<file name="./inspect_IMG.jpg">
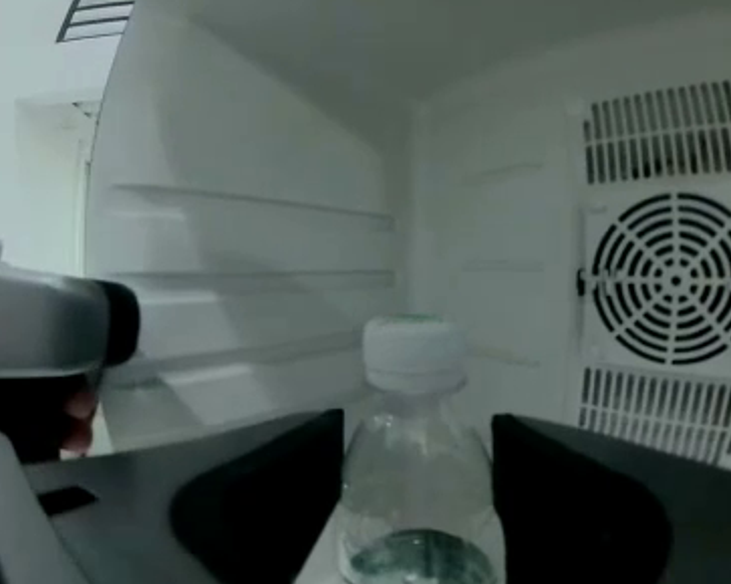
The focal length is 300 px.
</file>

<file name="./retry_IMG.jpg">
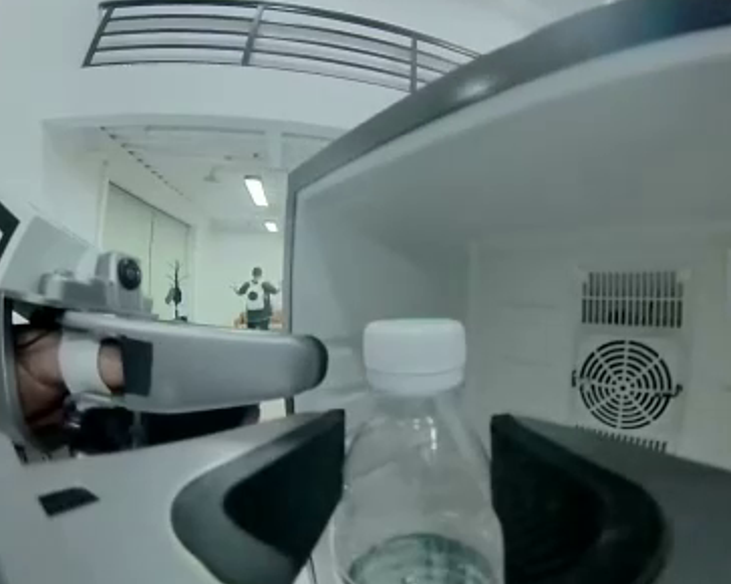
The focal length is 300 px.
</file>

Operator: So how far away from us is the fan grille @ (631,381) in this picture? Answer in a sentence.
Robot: I'd estimate 18.7 centimetres.
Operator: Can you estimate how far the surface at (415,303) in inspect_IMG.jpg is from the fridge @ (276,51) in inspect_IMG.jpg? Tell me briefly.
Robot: Straight line: 19.5 centimetres.
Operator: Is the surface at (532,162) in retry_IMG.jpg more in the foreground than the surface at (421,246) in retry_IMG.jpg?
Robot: Yes.
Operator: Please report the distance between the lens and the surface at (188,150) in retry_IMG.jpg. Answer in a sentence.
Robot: I'd estimate 312.9 centimetres.
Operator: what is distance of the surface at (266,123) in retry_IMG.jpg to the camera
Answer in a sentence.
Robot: I'd say 221.9 centimetres.
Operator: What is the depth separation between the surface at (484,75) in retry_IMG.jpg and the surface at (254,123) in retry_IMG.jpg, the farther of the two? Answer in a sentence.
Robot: The gap is 212.1 centimetres.
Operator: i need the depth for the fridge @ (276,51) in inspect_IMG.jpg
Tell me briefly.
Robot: Approximately 14.4 centimetres.
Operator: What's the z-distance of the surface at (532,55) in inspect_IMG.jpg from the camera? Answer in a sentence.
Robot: Its depth is about 13.2 centimetres.
